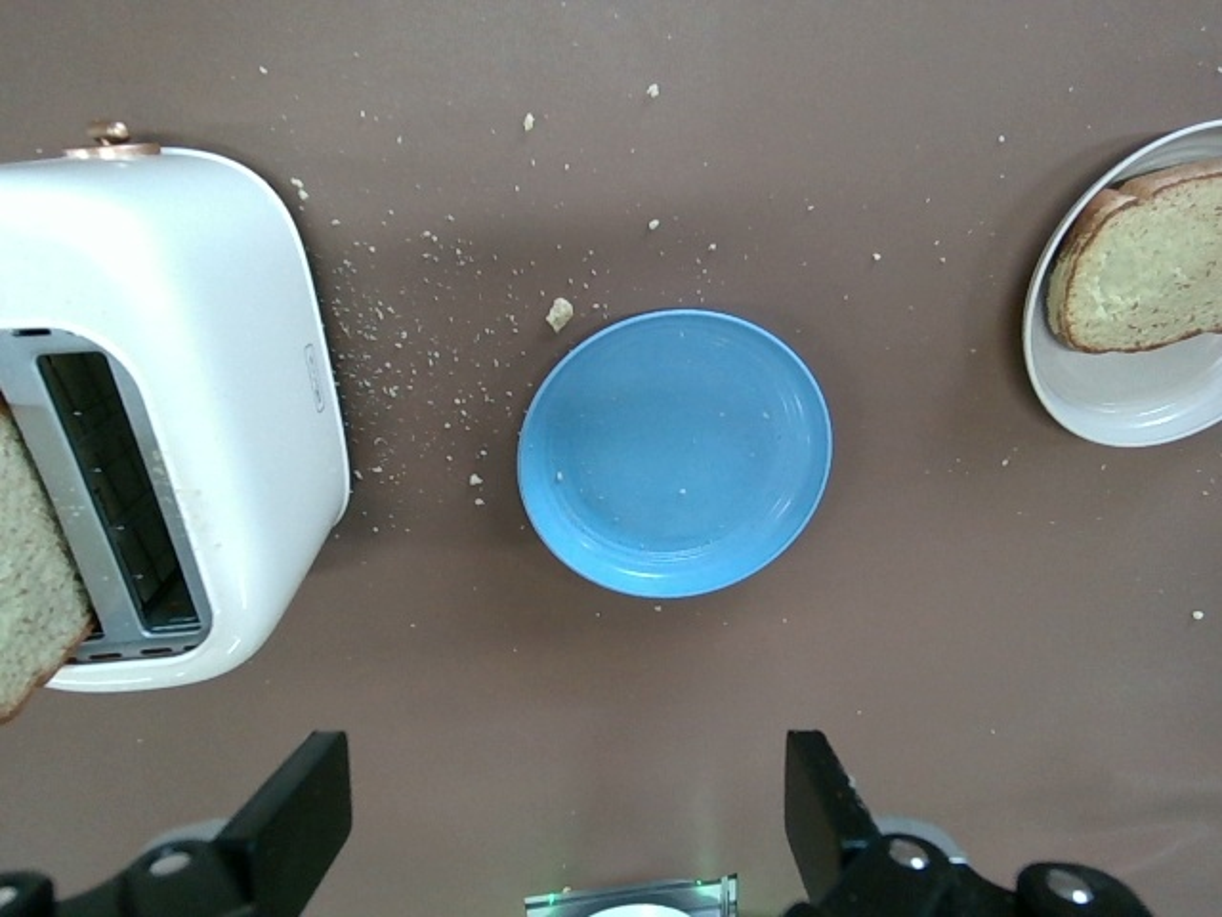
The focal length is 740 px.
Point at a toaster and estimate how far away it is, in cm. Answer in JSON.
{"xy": [174, 383], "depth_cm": 27.9}
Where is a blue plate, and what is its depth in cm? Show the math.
Location: (674, 455)
Opposite edges: (518, 454), (831, 454)
Size in the image = 831 − 518 = 313 px
True size ≈ 19.6 cm
Distance from the camera = focal length × true size ÷ size in the image = 740 × 19.6 ÷ 313 = 46.3 cm
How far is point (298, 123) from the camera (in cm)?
38.5
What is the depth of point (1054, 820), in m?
0.68
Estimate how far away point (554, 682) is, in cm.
56.0
